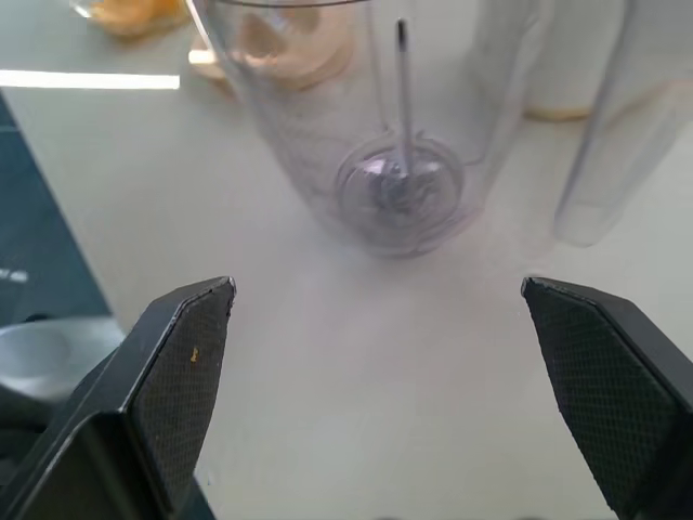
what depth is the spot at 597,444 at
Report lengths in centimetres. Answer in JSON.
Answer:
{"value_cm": 7.2}
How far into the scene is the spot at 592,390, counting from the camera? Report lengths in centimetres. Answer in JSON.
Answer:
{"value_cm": 7.3}
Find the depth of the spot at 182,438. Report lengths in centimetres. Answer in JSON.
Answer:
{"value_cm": 6.8}
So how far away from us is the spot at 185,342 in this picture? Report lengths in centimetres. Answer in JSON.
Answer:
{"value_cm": 7.2}
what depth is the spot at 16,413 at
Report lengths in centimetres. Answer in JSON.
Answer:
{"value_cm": 33.1}
